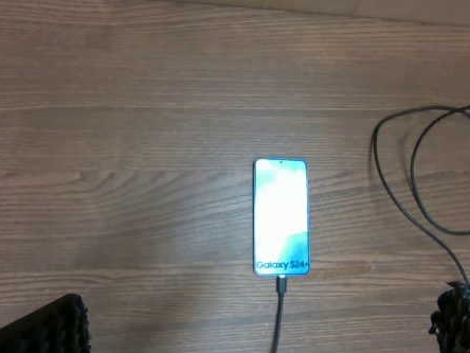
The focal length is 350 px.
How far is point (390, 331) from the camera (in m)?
0.479
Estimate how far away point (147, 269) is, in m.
0.436
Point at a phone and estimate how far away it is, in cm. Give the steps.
Pixel: (281, 174)
Edge pixels: (279, 159), (282, 274)
Size in pixels = sqrt((282 - 279)^2 + (274 - 159)^2) = 115 px
Physical size: about 15.7 cm
Depth = focal length * physical size / size in pixels = 350 * 15.7 / 115 = 47.8 cm
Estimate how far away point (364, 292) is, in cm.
48.1
